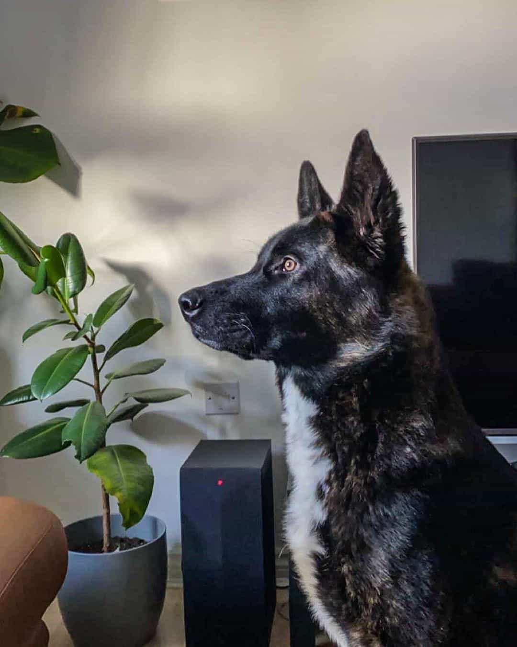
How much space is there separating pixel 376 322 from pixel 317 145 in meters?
0.99

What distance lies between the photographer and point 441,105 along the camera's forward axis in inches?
70.8

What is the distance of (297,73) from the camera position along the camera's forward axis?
72.1 inches

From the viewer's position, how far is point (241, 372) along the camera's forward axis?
1.93 metres

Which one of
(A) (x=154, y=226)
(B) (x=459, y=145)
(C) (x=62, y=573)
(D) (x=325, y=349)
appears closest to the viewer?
(D) (x=325, y=349)

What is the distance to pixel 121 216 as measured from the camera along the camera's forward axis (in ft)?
6.32

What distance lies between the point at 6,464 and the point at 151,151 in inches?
46.6

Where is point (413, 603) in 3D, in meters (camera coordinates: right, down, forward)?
(0.24, 0.43, 0.89)

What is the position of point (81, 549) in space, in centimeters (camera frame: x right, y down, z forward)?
(-51, 66, 169)

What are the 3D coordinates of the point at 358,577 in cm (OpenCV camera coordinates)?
(16, 41, 94)

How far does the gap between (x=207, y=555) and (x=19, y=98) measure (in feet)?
5.08

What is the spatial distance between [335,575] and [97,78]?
1.66m

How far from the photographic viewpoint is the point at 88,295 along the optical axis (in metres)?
1.96

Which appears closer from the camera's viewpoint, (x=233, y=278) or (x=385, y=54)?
(x=233, y=278)

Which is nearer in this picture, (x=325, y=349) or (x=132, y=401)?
(x=325, y=349)

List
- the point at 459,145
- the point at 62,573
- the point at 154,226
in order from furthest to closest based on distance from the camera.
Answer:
the point at 154,226 → the point at 459,145 → the point at 62,573

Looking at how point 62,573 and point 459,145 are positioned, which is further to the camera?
point 459,145

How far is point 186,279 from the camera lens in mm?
1921

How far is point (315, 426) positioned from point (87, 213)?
4.06 ft

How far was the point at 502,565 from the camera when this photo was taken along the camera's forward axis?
896mm

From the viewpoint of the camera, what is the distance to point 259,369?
1.92 m

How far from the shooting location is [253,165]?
1.87 meters

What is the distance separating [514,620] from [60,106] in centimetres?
186
